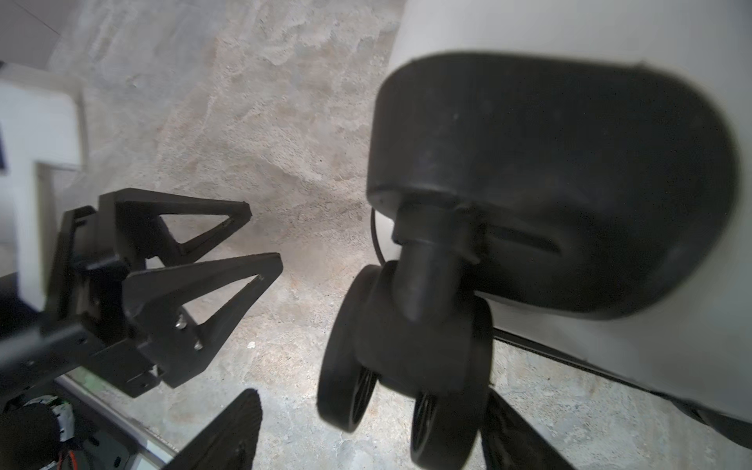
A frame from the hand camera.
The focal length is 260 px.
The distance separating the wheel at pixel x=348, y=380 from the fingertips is 2.5cm.
